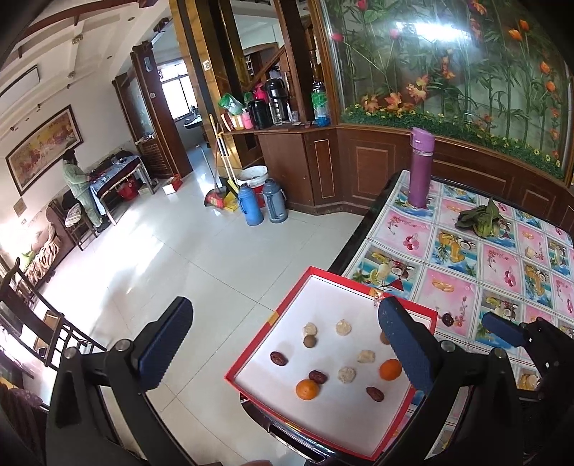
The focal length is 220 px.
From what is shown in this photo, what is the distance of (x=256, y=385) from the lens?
29.2 cm

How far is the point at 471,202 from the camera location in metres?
0.50

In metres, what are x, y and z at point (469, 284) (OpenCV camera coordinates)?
(0.393, 0.103, 0.338)

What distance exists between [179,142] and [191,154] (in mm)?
1031

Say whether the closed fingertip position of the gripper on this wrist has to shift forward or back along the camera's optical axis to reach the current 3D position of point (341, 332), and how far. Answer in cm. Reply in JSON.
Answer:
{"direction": "forward", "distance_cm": 19.6}

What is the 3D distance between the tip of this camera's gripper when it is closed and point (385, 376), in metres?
0.25

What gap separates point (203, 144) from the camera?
4288 millimetres

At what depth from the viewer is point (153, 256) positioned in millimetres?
1862

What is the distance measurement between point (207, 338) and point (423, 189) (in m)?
1.29

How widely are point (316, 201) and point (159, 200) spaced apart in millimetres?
2386

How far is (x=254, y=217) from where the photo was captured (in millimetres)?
1851

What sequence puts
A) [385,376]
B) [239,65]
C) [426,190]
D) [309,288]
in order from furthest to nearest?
[239,65] > [426,190] > [309,288] > [385,376]

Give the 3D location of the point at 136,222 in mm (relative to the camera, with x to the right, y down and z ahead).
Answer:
(-2023, -184, 2511)

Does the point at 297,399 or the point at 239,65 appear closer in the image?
the point at 297,399

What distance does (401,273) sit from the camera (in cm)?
41.1

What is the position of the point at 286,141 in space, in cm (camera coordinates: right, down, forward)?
(1.5, -68.4, 148.2)

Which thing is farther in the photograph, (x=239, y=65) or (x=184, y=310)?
(x=239, y=65)

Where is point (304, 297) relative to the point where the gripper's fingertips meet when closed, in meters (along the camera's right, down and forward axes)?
(0.038, 0.081, 0.274)

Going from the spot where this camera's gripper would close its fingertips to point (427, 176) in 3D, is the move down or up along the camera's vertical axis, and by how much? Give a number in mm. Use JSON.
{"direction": "up", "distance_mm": 195}

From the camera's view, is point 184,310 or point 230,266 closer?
point 184,310

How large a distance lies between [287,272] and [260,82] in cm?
166.7

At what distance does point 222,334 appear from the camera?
116.0 centimetres

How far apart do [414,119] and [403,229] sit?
1033mm

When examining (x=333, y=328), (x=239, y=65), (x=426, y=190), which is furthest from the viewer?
(x=239, y=65)

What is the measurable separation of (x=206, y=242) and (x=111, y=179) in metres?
2.15

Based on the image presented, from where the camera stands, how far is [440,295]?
348 mm

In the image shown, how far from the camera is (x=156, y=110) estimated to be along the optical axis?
8.313 feet
